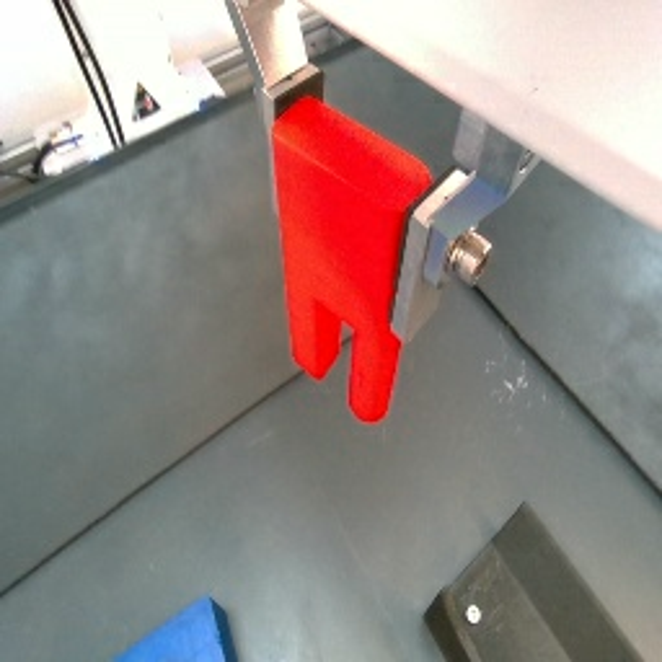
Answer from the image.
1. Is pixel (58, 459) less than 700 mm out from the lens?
Yep.
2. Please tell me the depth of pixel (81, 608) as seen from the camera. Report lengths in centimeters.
~34.4 cm.
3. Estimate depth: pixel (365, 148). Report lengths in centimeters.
~12.7 cm.
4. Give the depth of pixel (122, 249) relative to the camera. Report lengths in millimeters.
~361 mm.
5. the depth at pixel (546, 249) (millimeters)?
~427 mm.
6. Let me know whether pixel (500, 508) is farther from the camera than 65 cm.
Nope.
